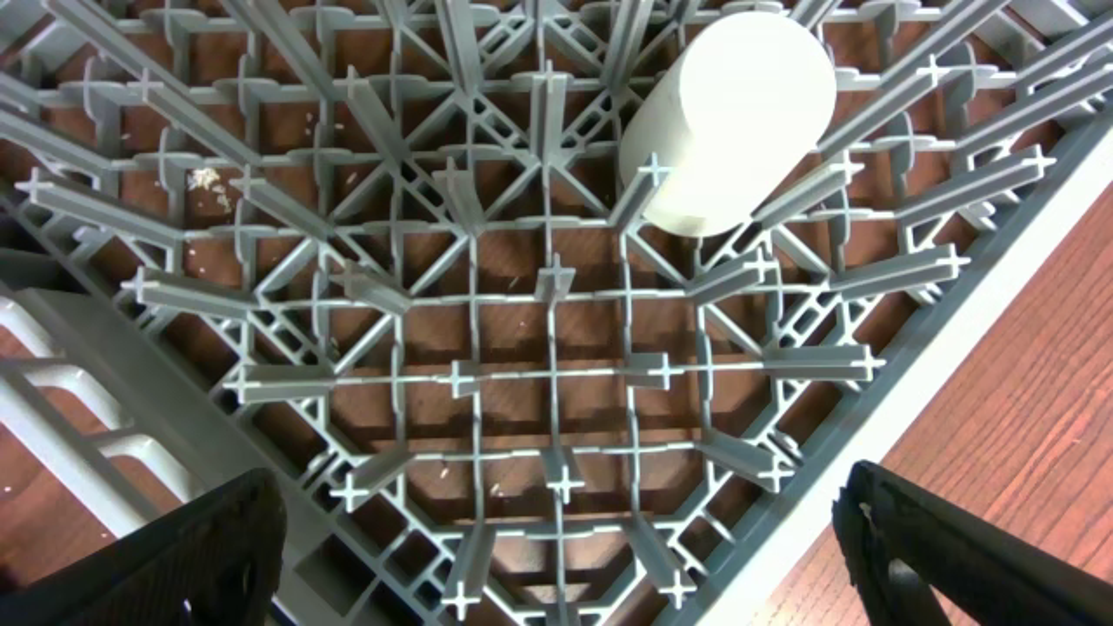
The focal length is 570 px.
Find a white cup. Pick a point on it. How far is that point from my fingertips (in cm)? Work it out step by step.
Where the fingertips would meet: pixel (550, 517), depth ≈ 9.5 cm
White cup: pixel (731, 122), depth ≈ 19.5 cm
Forward = object depth − fingertip depth = 19.5 − 9.5 = 10.0 cm
Right of the fingertips ≈ 6.3 cm
Down from the fingertips ≈ -10.0 cm
Straight-line distance = √(forward² + right² + down²) = √(10.0² + 6.3² + (-10.0)²) = 15.5 cm
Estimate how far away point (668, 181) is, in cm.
23.3
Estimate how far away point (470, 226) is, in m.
0.27
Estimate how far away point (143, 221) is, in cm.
24.9
